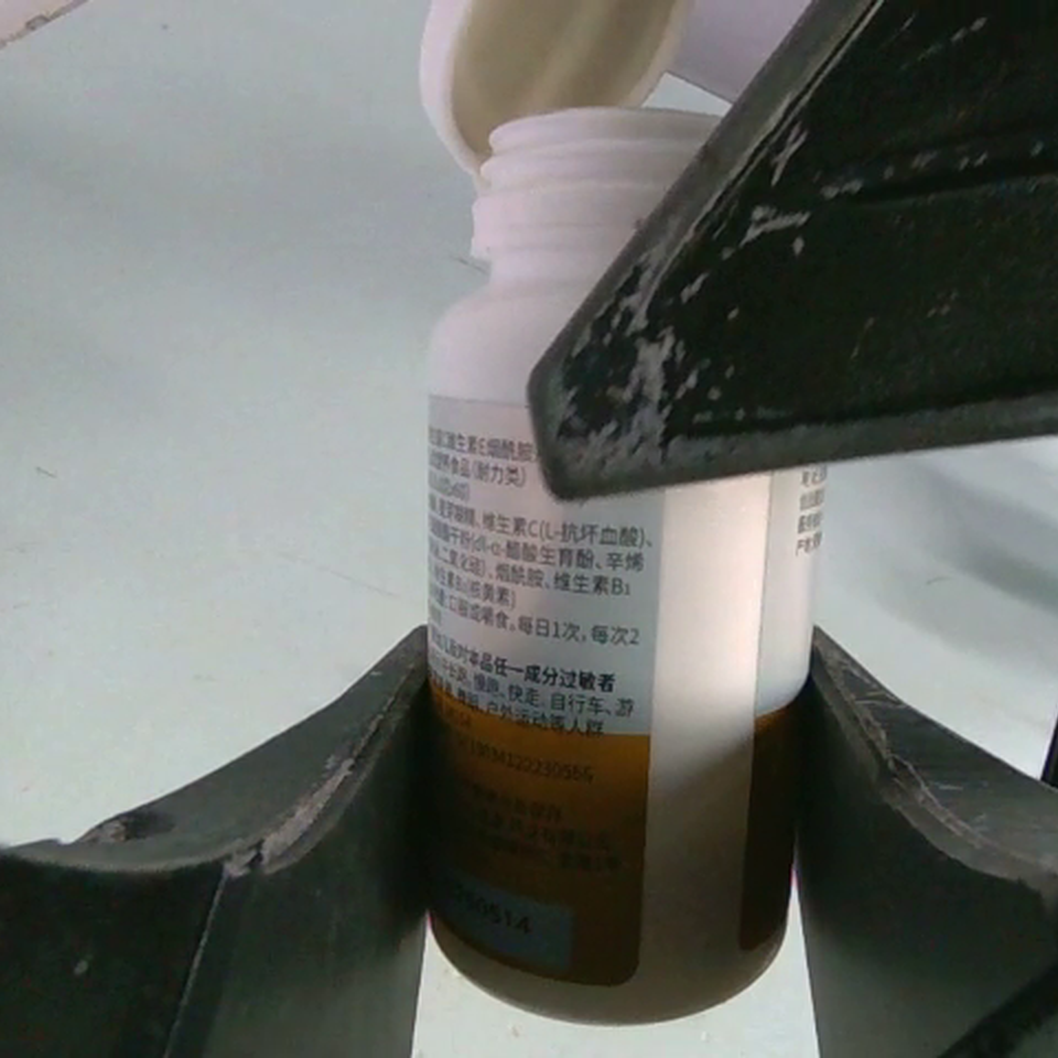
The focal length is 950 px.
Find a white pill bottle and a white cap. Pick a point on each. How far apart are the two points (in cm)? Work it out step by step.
White pill bottle: at (620, 607), depth ≈ 9.9 cm
White cap: at (523, 56), depth ≈ 10.8 cm
Difference across the image ≈ 6.3 cm
Depth difference = 10.8 − 9.9 = 0.9 cm
Distance = √(difference across the image² + depth difference²) = √(6.3² + 0.9²) = 6.4 cm
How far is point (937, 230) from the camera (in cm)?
7.8
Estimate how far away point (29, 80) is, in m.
0.552
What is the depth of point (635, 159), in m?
0.097
